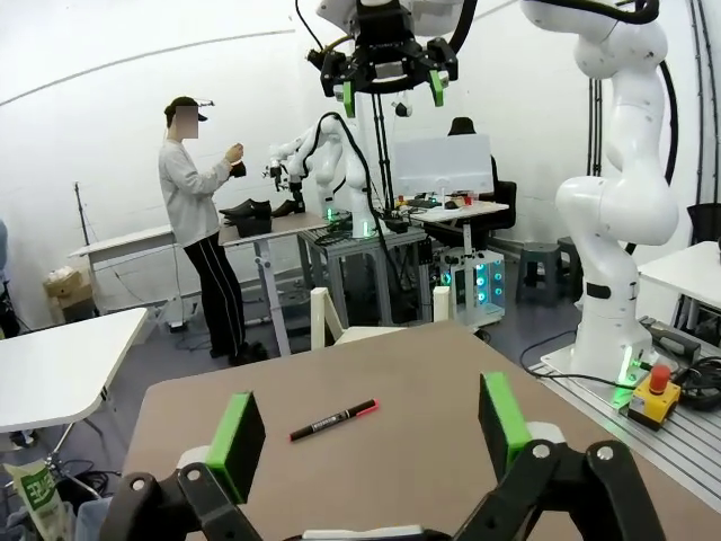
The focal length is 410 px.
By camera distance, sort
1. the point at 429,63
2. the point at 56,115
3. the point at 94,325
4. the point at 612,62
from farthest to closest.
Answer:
the point at 56,115 → the point at 94,325 → the point at 612,62 → the point at 429,63

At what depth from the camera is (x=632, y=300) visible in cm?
64.4

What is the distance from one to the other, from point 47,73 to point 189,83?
154.8cm

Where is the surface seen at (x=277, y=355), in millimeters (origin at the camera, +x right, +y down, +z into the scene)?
(-594, 513, 2723)

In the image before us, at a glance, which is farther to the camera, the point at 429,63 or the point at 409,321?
the point at 409,321

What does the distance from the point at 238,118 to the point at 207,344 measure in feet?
6.849

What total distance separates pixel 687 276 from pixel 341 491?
104.8 centimetres

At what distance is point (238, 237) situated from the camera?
210.8cm

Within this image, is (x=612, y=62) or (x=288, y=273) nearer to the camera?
(x=612, y=62)

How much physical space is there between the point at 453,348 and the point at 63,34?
4.439 meters

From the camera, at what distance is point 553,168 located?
3095 millimetres

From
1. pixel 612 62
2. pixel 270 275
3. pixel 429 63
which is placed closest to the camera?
pixel 429 63

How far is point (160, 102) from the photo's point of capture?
323.4 centimetres

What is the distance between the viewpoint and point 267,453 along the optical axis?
1.579 ft

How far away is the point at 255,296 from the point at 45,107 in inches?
114.44

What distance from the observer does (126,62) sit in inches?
118.30

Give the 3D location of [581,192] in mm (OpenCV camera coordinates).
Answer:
(389, -158, 650)

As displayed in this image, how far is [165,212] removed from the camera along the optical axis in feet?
11.561

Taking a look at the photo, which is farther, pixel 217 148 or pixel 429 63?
pixel 217 148

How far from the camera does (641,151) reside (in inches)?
22.59

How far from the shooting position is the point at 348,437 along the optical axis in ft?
1.636

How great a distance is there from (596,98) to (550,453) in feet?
10.459

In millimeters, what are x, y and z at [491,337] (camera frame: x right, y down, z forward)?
(831, 373, 2569)
